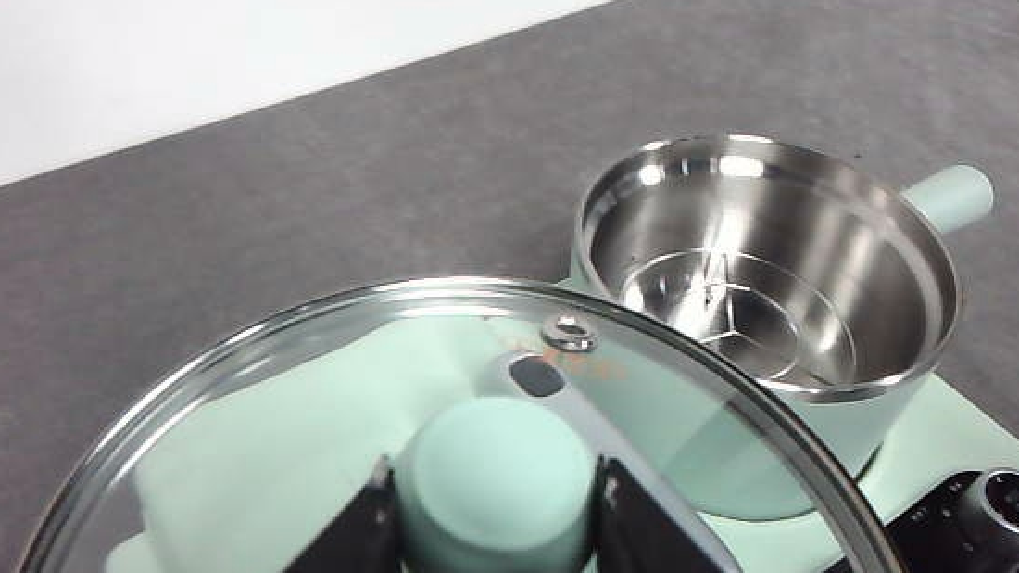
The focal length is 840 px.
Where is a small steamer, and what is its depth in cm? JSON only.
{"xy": [762, 282], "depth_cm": 40.7}
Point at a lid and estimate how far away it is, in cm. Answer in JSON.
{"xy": [449, 496], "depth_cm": 11.1}
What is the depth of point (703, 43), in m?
0.74
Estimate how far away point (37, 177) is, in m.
0.58
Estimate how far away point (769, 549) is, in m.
0.35
